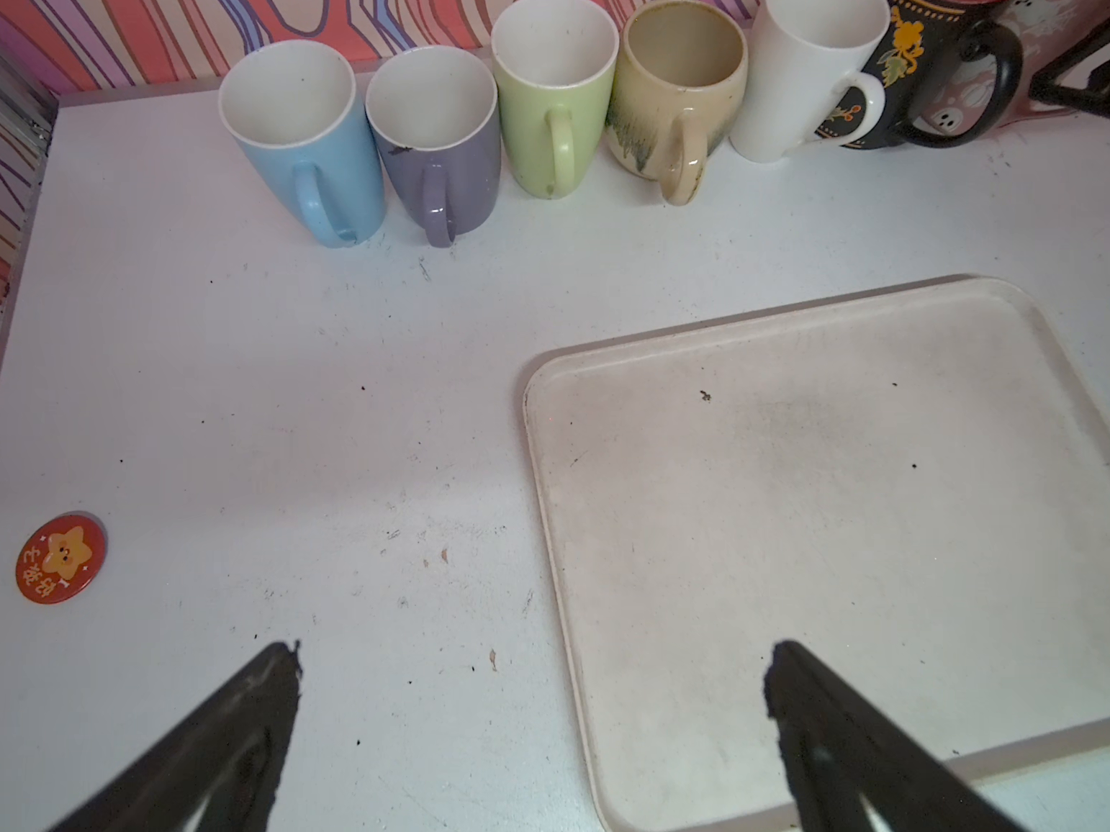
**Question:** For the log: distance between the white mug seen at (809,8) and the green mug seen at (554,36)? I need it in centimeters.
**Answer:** Roughly 18.3 centimeters in a straight line.

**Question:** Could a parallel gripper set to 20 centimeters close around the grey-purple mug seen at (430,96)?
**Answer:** yes

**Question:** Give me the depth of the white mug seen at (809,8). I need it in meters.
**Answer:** It's roughly 0.341 meters from the lens.

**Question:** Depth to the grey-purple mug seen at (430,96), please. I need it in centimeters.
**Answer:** About 34.6 centimeters.

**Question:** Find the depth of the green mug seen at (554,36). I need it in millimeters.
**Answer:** Depth: 331 millimeters.

